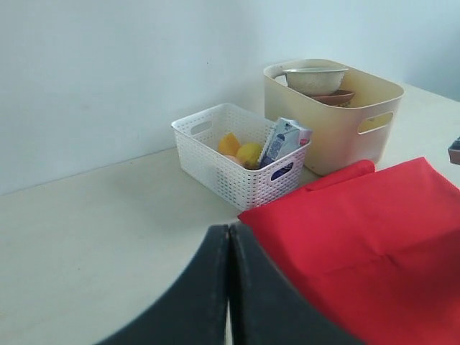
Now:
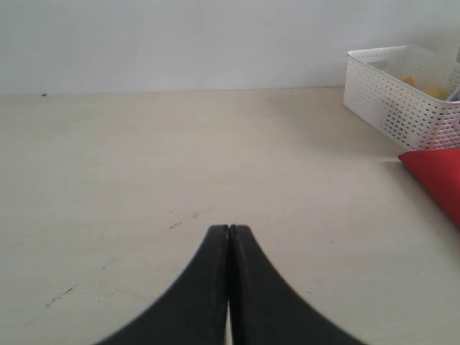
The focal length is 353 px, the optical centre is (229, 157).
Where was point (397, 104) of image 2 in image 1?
[222, 171]
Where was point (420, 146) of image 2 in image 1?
[247, 206]
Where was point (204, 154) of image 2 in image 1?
[40, 278]
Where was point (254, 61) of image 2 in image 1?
[83, 144]
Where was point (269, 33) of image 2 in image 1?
[91, 116]
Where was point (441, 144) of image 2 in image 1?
[263, 199]
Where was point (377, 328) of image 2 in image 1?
out of view
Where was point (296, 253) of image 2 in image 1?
out of view
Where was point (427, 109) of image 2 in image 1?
[243, 177]
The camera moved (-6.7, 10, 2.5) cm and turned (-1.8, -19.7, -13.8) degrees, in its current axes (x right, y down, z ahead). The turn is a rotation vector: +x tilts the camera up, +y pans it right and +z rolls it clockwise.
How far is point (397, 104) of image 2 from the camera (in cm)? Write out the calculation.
Match in image 1: (222, 171)
Lens distortion: small
Without the rotation = (222, 171) rotated by (1.8, 19.7, 13.8) degrees = (344, 173)
Shift in y = 173 - 104 = 69 px
Pixels from centre = 173 - 157 = 16 px
Depth = (focal length × move down - pixels from centre × move ahead) / shift = (353 × 10 - 16 × 2.5) / 69 = (3530 - 40) / 69 = 3490 / 69 = 50.6 cm
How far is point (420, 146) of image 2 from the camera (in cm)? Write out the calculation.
Match in image 1: (247, 206)
Lens distortion: small
Without the rotation = (247, 206) rotated by (1.8, 19.7, 13.8) degrees = (362, 216)
Shift in y = 216 - 146 = 70 px
Pixels from centre = 216 - 157 = 59 px
Depth = (focal length × move down - pixels from centre × move ahead) / shift = (353 × 10 - 59 × 2.5) / 70 = (3530 - 147.5) / 70 = 3382.5 / 70 = 48.3 cm
